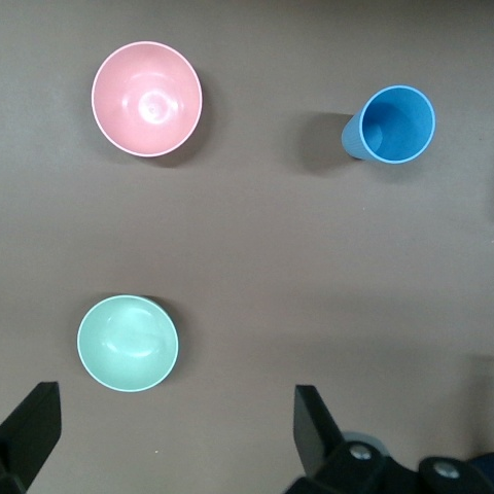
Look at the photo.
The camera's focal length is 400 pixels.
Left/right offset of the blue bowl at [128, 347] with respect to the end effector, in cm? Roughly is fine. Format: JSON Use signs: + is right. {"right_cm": -10}
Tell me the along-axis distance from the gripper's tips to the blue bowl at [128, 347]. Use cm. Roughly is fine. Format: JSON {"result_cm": 41}
